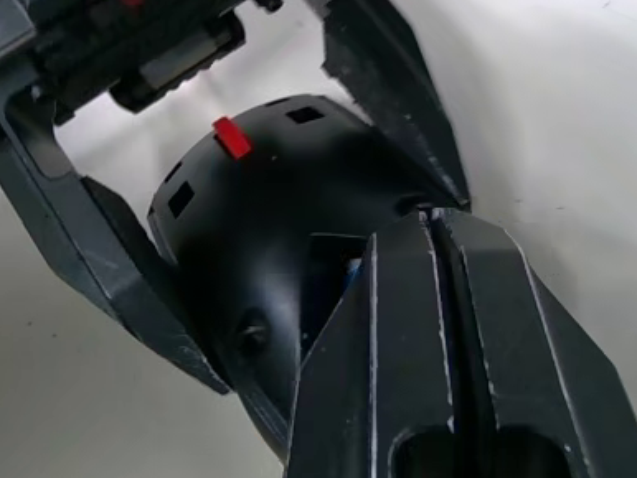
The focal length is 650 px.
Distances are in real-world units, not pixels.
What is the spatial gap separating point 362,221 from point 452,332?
2.50 inches

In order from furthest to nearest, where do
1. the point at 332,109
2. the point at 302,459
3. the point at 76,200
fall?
the point at 332,109 → the point at 76,200 → the point at 302,459

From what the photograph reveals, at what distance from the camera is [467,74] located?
0.18m

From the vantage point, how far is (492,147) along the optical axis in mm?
164

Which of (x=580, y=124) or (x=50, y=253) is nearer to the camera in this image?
(x=50, y=253)

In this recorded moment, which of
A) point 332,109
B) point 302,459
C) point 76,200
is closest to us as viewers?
point 302,459

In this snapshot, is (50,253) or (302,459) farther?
(50,253)

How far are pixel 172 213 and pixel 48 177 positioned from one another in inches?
1.22

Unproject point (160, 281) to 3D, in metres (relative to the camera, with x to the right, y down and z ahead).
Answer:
(-0.032, 0.008, 0.134)

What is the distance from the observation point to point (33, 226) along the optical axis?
129mm

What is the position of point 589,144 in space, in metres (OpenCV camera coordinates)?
(0.069, -0.024, 0.158)

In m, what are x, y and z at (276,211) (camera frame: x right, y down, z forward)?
(-0.009, -0.006, 0.136)

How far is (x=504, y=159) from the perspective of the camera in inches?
6.35

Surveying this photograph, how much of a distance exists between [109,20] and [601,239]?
0.12 metres

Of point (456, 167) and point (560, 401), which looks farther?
point (456, 167)

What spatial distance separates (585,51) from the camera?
0.575 feet

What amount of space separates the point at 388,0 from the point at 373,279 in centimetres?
9.5

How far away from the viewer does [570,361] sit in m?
0.06

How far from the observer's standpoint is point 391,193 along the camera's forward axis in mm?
136

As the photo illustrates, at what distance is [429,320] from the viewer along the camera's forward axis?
2.66 inches

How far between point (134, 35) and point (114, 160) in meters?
0.06

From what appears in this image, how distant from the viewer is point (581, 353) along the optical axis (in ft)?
0.21
